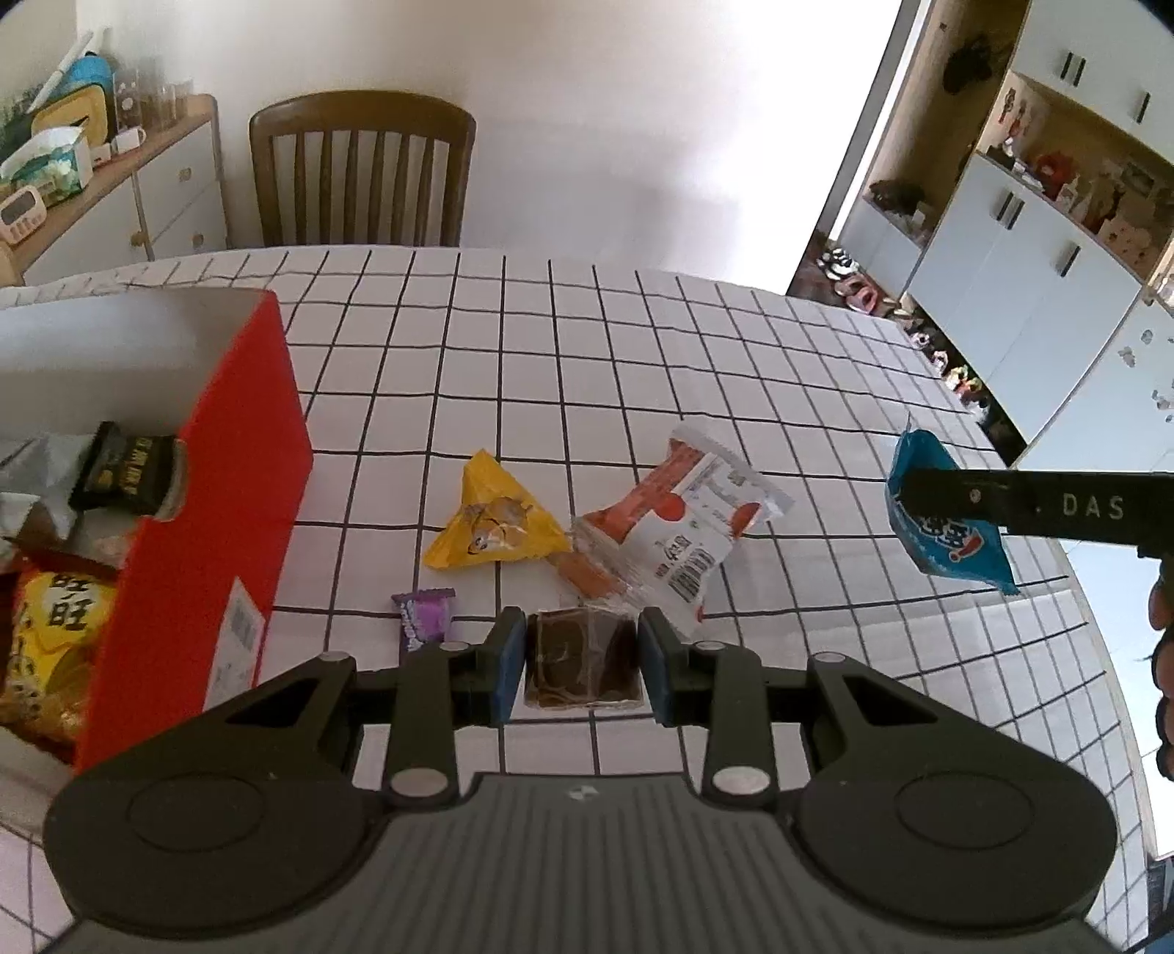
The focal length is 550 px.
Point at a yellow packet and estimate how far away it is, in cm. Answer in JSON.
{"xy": [499, 521], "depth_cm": 22.6}
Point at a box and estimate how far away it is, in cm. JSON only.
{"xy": [197, 365], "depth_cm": 20.3}
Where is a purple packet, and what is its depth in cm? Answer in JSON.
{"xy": [425, 610], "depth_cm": 21.4}
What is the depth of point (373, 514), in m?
0.25
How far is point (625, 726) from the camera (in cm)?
20.9
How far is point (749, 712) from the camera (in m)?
0.07
